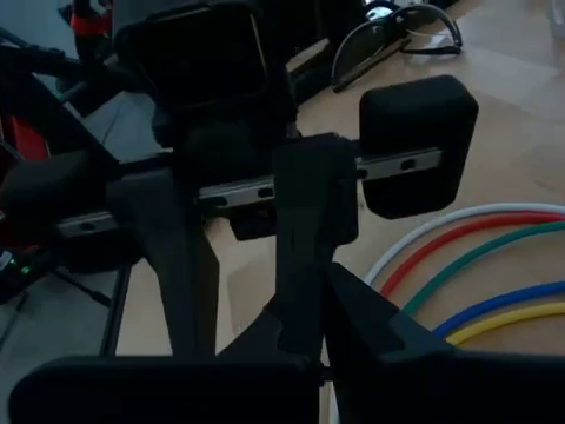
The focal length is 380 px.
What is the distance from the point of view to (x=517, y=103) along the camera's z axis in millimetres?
287

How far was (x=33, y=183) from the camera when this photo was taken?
15.9 centimetres

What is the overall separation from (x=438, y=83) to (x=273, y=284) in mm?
184

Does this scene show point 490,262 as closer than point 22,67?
Yes

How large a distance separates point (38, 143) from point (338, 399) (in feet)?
7.992

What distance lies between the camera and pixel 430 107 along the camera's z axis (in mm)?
150

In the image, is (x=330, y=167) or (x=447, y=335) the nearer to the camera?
(x=330, y=167)

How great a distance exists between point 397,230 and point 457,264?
0.173 ft

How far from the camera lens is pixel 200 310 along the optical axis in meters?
0.130

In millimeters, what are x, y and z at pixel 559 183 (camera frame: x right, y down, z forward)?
(162, -17, 222)

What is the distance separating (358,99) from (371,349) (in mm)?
400

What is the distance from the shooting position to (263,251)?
1.059 feet

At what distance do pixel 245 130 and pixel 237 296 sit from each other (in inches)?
6.65

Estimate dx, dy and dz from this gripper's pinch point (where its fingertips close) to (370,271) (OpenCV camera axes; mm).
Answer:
(46, 20, 137)

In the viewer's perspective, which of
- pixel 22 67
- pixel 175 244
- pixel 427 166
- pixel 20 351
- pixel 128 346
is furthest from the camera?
pixel 20 351

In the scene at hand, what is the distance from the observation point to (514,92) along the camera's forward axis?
297mm

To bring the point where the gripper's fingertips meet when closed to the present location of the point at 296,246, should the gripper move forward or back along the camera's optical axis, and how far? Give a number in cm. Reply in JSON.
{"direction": "forward", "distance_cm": 2.8}

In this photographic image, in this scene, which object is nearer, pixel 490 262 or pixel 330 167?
pixel 330 167

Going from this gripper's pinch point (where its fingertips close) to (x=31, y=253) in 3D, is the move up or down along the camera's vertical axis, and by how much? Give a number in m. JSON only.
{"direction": "down", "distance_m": 0.045}

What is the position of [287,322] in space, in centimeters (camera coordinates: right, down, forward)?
(0.1, 2.0, 6.9)

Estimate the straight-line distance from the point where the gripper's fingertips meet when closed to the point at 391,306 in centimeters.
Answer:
3.4

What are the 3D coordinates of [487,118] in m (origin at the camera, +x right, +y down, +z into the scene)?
(0.158, -0.072, 0.293)

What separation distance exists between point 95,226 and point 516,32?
39.5cm

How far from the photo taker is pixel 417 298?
8.45 inches

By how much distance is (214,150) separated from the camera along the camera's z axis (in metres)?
0.163

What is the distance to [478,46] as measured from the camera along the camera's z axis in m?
0.371

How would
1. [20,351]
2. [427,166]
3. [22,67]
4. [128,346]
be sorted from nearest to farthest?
[427,166] < [128,346] < [22,67] < [20,351]
